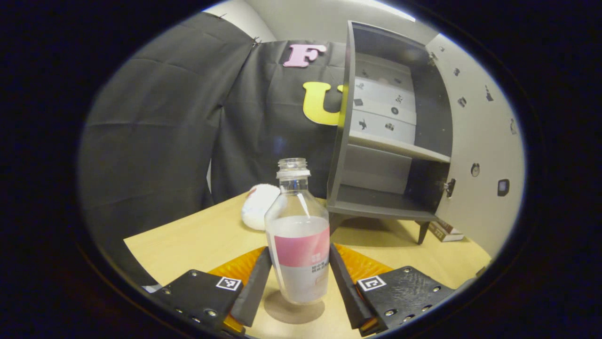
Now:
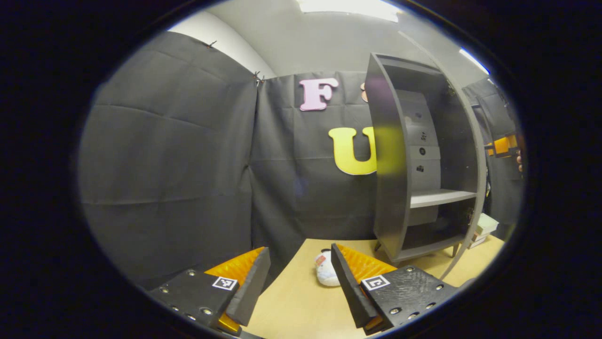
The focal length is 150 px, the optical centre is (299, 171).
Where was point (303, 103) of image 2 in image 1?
[287, 61]
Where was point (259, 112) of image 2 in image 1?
[246, 66]
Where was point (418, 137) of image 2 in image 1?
[393, 98]
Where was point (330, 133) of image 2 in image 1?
[305, 85]
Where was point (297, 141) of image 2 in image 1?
[271, 89]
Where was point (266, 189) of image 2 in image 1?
[233, 130]
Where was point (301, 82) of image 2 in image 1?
[291, 45]
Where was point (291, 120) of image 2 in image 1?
[271, 73]
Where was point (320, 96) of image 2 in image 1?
[305, 57]
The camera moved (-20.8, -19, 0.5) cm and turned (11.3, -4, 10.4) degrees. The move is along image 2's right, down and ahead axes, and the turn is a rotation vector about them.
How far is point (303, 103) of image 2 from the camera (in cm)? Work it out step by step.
Match in image 1: (287, 61)
Lens distortion: too large to triangulate
Depth ≈ 102.4 cm
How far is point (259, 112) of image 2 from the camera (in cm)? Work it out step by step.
Match in image 1: (246, 66)
Lens distortion: too large to triangulate
Depth ≈ 107.7 cm
